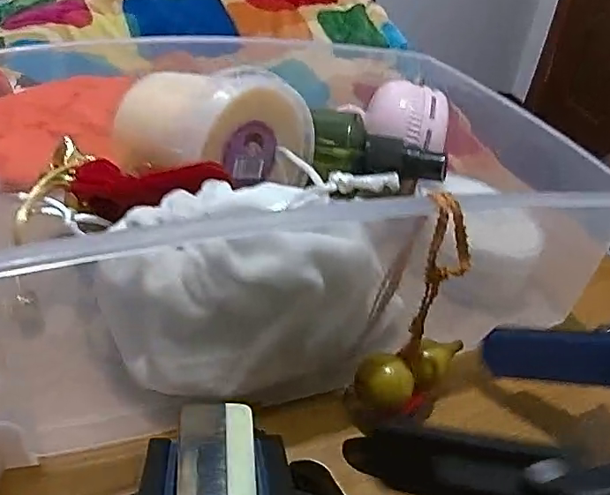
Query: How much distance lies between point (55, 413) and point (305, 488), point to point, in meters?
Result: 0.075 m
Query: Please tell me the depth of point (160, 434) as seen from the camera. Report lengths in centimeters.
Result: 14.7 cm
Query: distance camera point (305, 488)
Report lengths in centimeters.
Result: 14.8 cm
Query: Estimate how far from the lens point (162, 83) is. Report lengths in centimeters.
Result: 20.9 cm
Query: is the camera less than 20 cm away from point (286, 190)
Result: yes
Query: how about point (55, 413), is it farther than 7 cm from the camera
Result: yes
